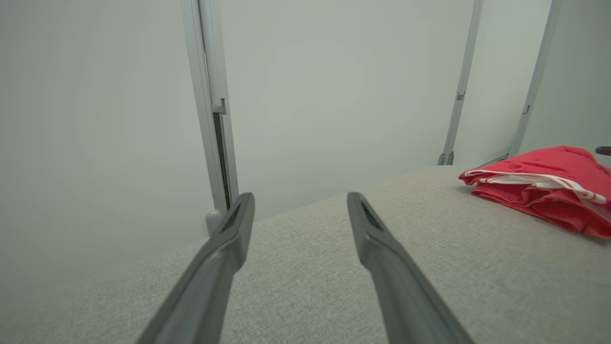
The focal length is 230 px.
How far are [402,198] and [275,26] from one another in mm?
468

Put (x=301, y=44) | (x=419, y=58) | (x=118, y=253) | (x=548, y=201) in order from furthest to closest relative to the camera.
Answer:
(x=419, y=58)
(x=301, y=44)
(x=118, y=253)
(x=548, y=201)

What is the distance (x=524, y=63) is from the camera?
3.562 ft

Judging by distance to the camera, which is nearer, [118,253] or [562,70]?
[118,253]

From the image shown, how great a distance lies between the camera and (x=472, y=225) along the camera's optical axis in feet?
0.960

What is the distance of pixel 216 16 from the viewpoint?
45.8 centimetres

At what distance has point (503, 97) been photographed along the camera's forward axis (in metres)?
1.154

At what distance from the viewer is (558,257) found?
234mm

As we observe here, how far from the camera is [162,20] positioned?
1.364 feet

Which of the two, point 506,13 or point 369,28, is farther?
point 506,13

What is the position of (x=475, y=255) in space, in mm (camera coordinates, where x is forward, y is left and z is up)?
(238, -176, -77)

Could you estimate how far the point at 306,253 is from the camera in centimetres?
24.1

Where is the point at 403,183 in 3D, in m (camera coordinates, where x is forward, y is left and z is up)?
(0.451, -0.187, -0.002)

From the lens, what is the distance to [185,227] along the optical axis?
560 mm

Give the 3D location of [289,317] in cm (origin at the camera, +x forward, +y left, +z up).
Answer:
(17.2, 1.3, -10.0)

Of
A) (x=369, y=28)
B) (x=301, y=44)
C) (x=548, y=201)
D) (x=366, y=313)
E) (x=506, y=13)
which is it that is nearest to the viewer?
(x=366, y=313)

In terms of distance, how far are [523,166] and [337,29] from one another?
0.529 meters

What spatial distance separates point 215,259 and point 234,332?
0.124 metres

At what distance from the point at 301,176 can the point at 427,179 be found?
0.349 metres

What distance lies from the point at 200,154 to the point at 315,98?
1.089ft

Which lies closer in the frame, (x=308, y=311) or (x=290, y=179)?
(x=308, y=311)

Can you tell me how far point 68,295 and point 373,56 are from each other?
819mm

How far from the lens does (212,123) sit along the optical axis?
1.723ft
